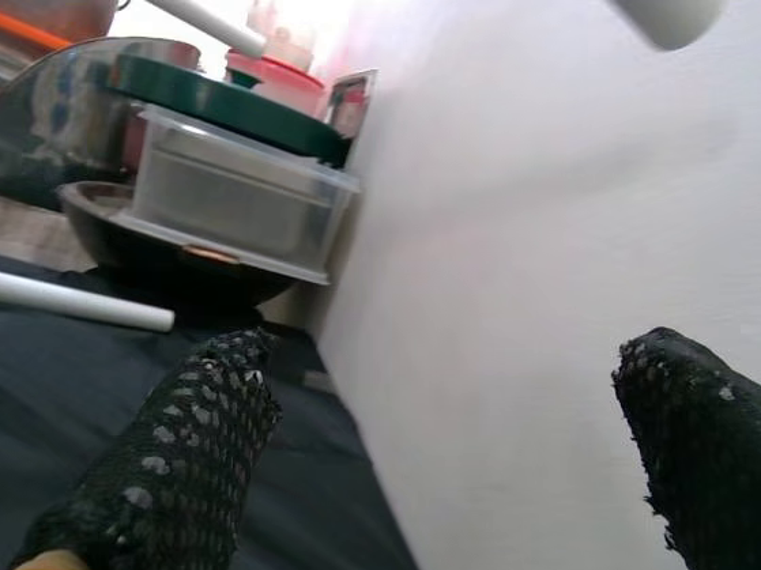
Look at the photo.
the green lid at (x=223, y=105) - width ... 52 mm
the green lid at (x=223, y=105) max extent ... 318 mm
